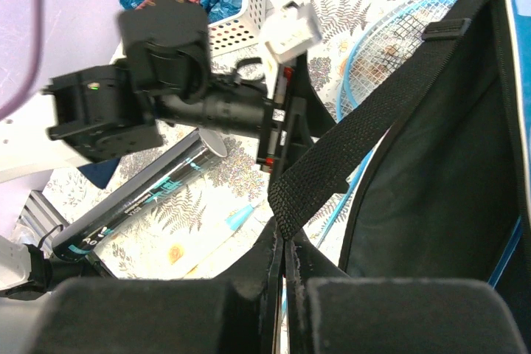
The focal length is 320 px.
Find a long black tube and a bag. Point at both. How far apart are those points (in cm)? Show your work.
Long black tube: at (198, 151), depth: about 50.5 cm
Bag: at (443, 200), depth: about 37.9 cm
Difference across the image: about 33.5 cm
Depth difference = 50.5 - 37.9 = 12.6 cm
Total distance = sqrt(difference across the image^2 + depth difference^2) = sqrt(33.5^2 + 12.6^2) = 35.8 cm
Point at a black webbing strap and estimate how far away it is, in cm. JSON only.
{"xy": [304, 187], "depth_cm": 12.0}
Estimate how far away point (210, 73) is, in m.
0.27
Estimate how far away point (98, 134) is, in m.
0.28
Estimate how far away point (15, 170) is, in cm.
30.1
